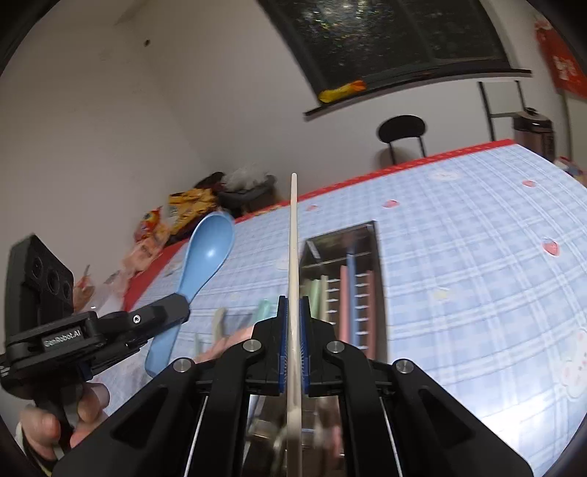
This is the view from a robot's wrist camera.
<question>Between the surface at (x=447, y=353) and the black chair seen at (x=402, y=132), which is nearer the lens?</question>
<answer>the surface at (x=447, y=353)</answer>
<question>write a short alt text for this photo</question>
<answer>a gripper holds up a spoon beside a divided utensil tray on a table.</answer>
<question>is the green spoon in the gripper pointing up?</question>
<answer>the spoon is blue, not green, and its head is up</answer>
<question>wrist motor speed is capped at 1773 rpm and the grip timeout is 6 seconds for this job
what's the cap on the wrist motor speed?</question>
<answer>1773 rpm</answer>
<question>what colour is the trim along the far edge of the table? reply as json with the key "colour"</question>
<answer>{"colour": "red"}</answer>
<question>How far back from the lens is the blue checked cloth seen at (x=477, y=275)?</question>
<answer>Close to 0.168 metres.</answer>
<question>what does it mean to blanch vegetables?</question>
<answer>boil briefly, then chill in ice water</answer>
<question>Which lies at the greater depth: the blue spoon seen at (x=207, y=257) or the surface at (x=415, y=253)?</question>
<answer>The surface at (x=415, y=253), I'd say.</answer>
